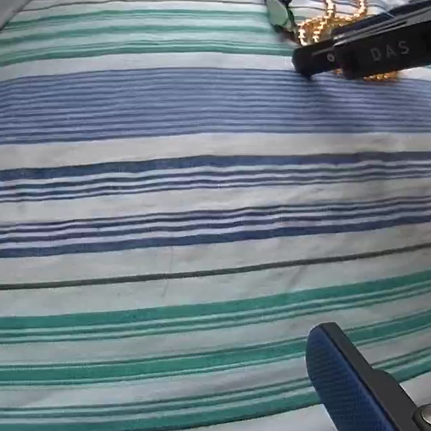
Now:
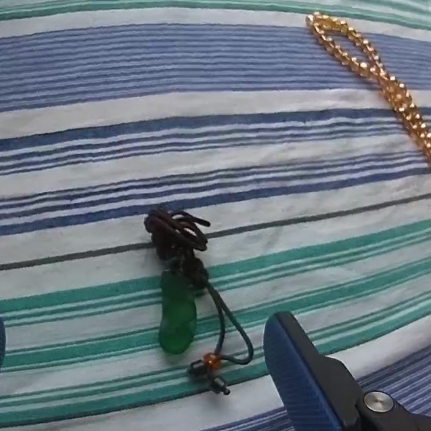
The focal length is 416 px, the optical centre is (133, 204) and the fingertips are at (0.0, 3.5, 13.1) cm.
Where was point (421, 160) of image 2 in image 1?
out of view
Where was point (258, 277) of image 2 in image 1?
[279, 314]
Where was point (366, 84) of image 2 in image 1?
[400, 128]
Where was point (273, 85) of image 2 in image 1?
[306, 128]
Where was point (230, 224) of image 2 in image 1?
[253, 260]
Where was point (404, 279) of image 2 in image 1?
out of view
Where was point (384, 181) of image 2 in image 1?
[415, 224]
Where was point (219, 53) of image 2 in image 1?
[254, 97]
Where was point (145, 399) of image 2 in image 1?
[151, 426]
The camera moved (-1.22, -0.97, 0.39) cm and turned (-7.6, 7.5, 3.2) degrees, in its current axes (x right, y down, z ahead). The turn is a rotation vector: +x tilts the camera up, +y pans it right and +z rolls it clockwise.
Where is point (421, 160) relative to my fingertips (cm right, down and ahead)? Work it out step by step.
In image 1: out of view, so can't triangulate
Depth by eye: about 20.1 cm
Right of the camera: about 16.9 cm
Down from the camera: about -2.6 cm
From the fingertips = (right, down, depth) - fingertips = (16.9, -2.6, 20.1) - (0.0, 3.5, 13.1) = (16.9, -6.1, 7.0) cm
If I closed now, would that point be between the fingertips? no
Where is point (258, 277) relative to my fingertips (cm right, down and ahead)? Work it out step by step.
In image 1: (279, 314)
Lens distortion: too large to triangulate
Depth by eye: about 16.4 cm
Right of the camera: about 5.2 cm
Down from the camera: about 3.0 cm
From the fingertips = (right, down, depth) - fingertips = (5.2, 3.0, 16.4) - (0.0, 3.5, 13.1) = (5.2, -0.5, 3.3) cm
If I closed now, would that point be between the fingertips? no
